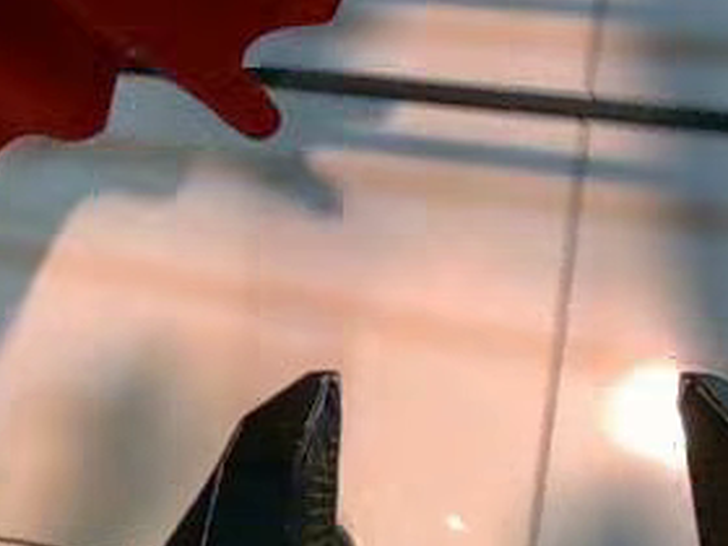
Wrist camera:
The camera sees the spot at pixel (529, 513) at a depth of 64 cm.
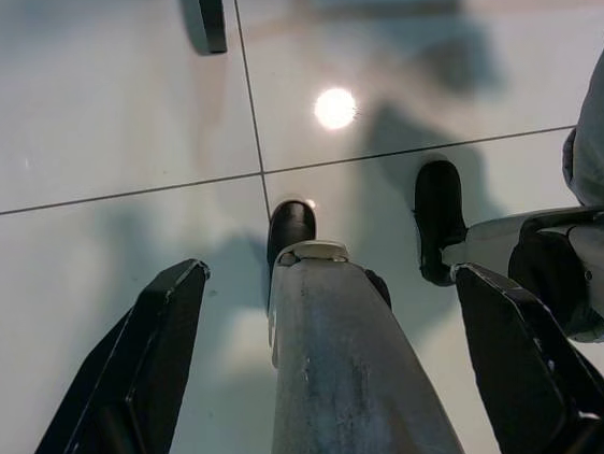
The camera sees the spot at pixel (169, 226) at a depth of 61 cm.
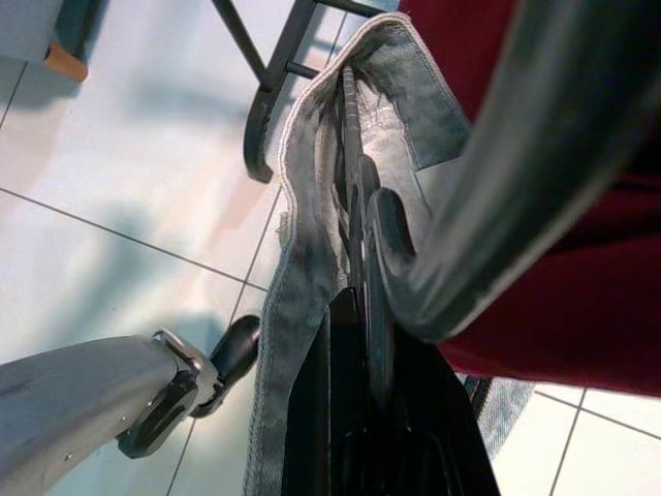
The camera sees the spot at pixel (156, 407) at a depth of 34 cm.
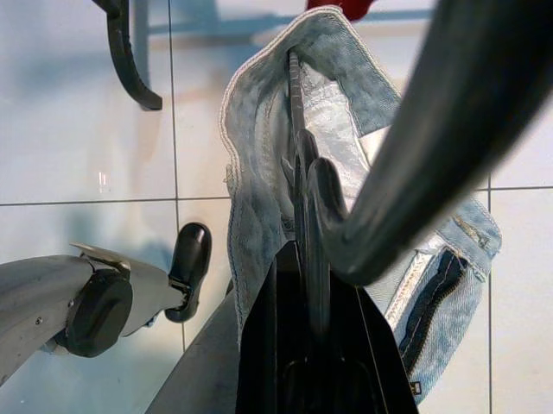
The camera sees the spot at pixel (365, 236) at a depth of 6 cm.
